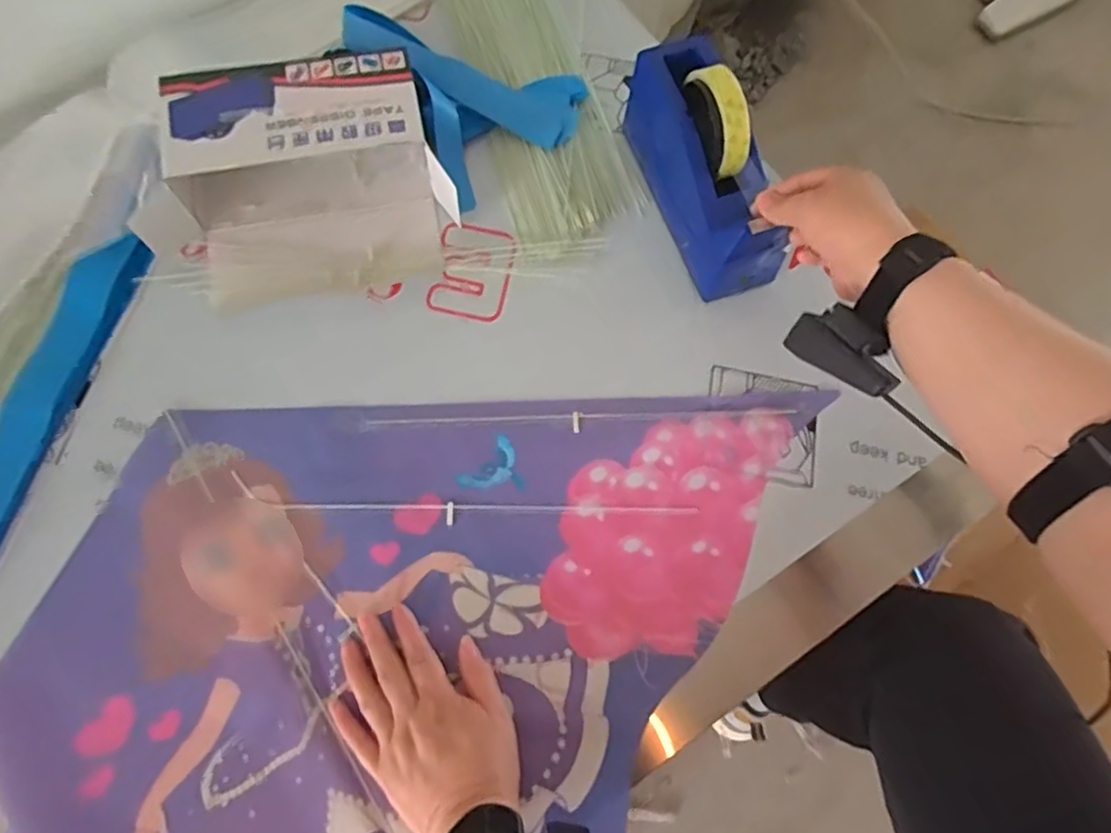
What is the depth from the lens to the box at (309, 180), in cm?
56.3
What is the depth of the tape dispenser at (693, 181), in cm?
55.3
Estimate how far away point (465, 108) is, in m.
0.596
